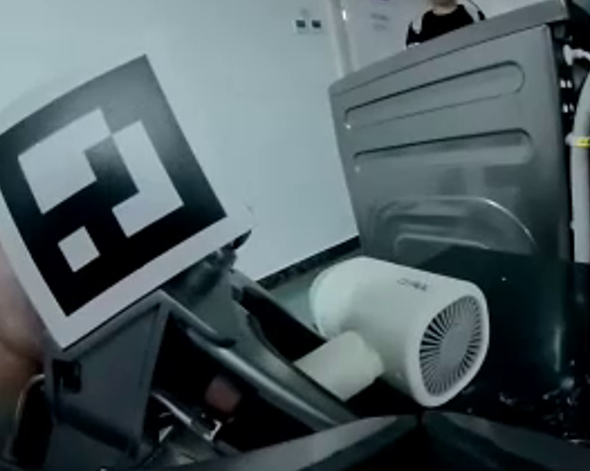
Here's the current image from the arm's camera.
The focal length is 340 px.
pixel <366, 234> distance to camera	79cm.
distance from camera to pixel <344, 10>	212cm.
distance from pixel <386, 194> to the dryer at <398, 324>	56cm.
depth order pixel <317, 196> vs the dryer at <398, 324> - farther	Pixel <317, 196>.
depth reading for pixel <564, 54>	31cm.
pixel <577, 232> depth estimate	35cm.
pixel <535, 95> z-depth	34cm.
